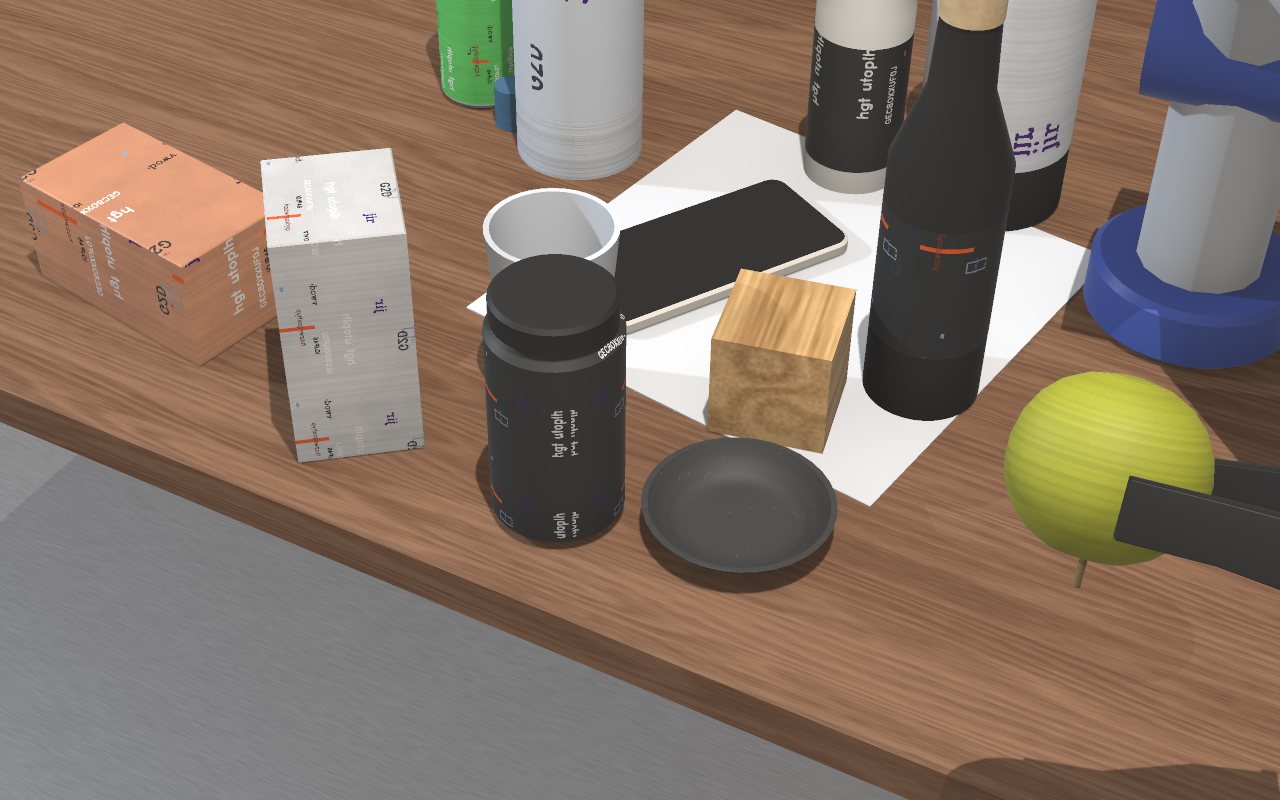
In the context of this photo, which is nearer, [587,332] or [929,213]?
[587,332]

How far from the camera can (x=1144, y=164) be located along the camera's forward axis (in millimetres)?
1134

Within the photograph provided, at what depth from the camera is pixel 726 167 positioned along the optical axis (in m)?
1.125

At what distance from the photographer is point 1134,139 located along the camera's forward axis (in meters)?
1.155

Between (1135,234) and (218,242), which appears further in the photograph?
(1135,234)

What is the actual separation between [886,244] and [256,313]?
0.337 m

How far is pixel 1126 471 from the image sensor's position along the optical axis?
0.562 metres

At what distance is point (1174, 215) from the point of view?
3.146ft

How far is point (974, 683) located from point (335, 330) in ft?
1.091

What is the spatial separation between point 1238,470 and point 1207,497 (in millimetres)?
79

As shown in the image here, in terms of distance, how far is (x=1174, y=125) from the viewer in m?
0.939

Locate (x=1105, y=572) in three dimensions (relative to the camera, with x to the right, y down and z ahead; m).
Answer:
(0.216, 0.080, 0.870)

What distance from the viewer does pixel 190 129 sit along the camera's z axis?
3.780ft

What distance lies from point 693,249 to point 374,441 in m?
0.229

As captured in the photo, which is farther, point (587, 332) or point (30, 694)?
point (30, 694)

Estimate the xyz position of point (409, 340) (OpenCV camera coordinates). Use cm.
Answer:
(-10.9, -2.8, 88.5)

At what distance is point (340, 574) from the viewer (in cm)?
201.5
